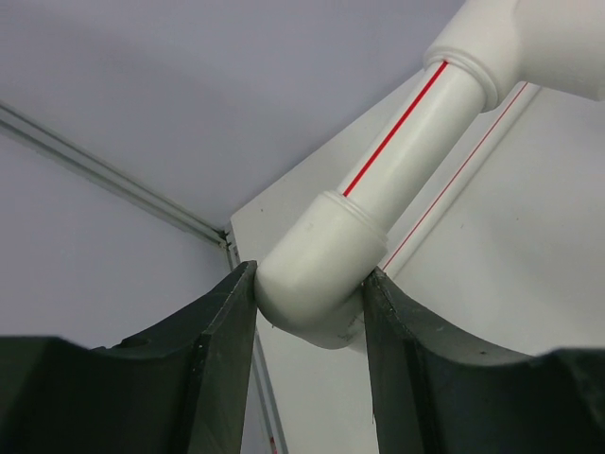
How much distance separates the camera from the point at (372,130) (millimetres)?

about 690 mm

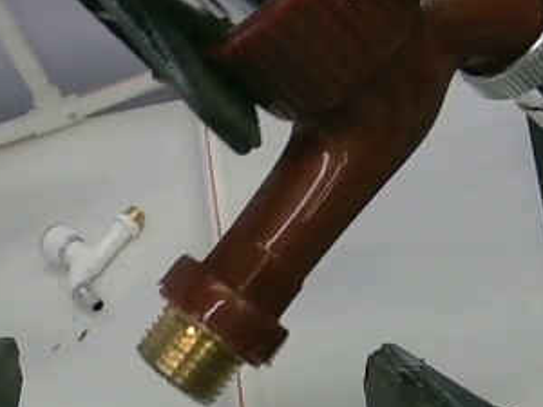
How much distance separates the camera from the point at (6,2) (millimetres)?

about 841 mm

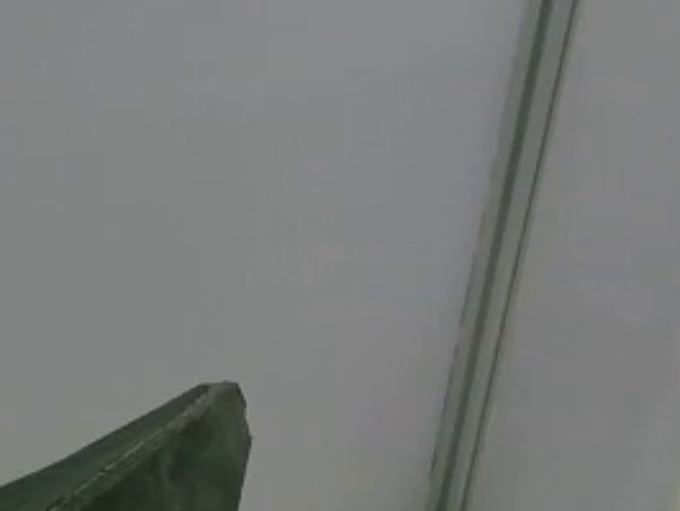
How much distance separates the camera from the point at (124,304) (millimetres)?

about 467 mm

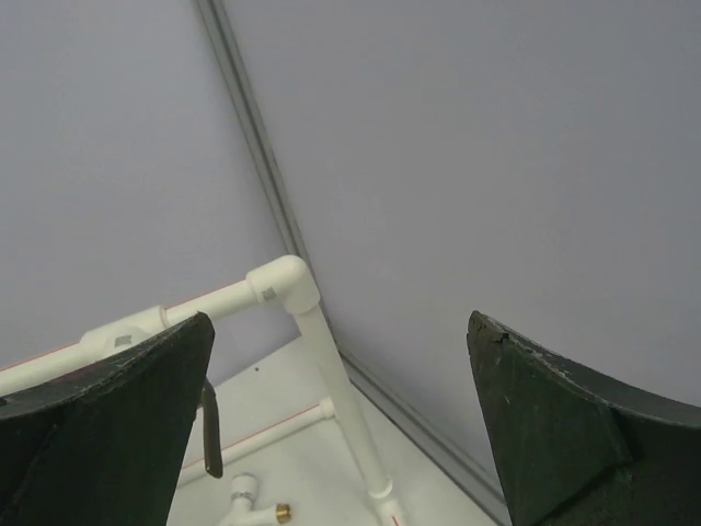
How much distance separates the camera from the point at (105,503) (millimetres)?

about 83 mm

